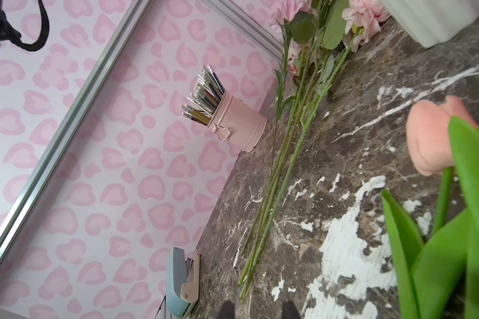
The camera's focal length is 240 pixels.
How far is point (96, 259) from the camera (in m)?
0.617
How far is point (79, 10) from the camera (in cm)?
58.3
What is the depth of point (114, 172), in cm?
62.4
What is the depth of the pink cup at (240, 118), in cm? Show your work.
Actual size ≈ 8.4 cm
Edge pixels: (229, 140), (247, 106)
Size in the image = √((247 - 229)² + (140 - 106)²) = 38 px
Distance from the camera = focal length × actual size / size in the image = 240 × 8.4 / 38 = 53.1 cm
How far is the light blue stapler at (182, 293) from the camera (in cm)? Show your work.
Actual size ≈ 13.4 cm
Edge pixels: (181, 317), (184, 250)
Size in the image = √((184 - 181)² + (317 - 250)²) = 67 px
Distance from the camera = focal length × actual size / size in the image = 240 × 13.4 / 67 = 48.0 cm
